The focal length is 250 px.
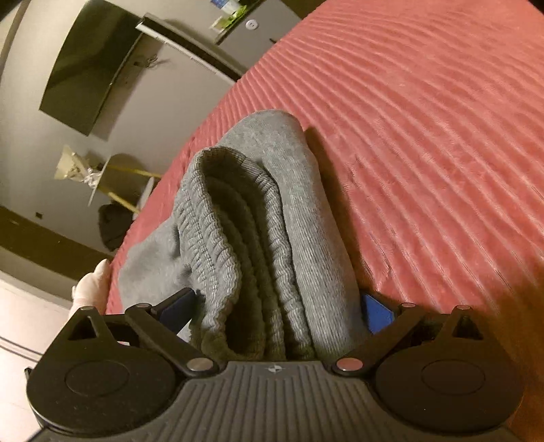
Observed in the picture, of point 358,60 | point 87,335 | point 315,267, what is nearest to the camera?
point 87,335

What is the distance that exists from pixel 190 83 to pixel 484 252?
6.088 feet

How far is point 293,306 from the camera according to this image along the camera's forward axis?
116mm

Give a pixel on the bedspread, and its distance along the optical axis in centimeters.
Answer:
[425,136], 12.8 centimeters

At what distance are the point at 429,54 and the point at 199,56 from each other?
55.89 inches

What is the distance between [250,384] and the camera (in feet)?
0.168

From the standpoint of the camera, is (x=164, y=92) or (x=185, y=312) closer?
(x=185, y=312)

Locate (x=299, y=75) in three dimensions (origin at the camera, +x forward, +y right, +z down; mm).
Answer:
(266, 30, -190)

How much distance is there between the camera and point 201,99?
1.574 meters

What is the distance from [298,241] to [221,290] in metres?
0.044

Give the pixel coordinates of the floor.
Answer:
(28, 323)

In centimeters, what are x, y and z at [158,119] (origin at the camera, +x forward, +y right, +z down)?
(159.8, -85.8, -82.5)

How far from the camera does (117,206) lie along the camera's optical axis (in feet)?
5.884

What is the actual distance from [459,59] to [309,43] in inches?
9.27

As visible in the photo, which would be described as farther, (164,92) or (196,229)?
(164,92)

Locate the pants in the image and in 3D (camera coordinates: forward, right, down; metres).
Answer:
(258,221), at (0.143, -0.009, -0.006)

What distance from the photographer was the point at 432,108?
0.128 metres

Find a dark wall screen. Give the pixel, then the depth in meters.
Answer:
(88, 68), 1.082 meters

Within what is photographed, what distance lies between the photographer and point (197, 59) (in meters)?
1.154

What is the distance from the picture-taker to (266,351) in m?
0.109

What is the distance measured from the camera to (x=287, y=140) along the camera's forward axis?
15.8 cm
